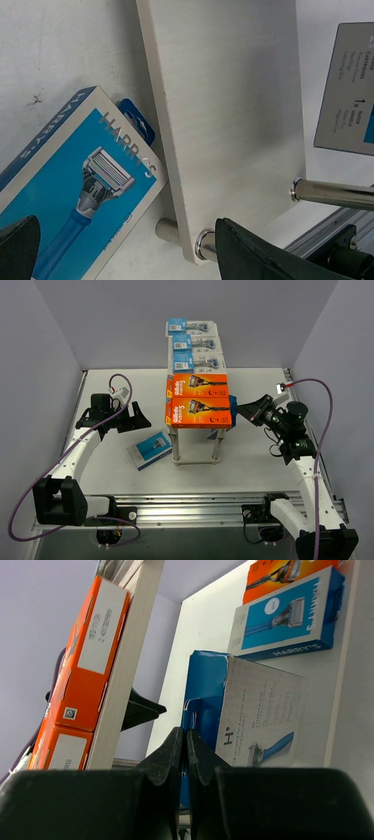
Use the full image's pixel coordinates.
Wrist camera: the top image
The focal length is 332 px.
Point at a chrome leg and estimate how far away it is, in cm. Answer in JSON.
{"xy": [350, 194], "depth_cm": 34.1}
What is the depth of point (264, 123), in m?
0.341
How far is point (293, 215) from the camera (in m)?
0.520
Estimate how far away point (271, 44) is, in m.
0.333
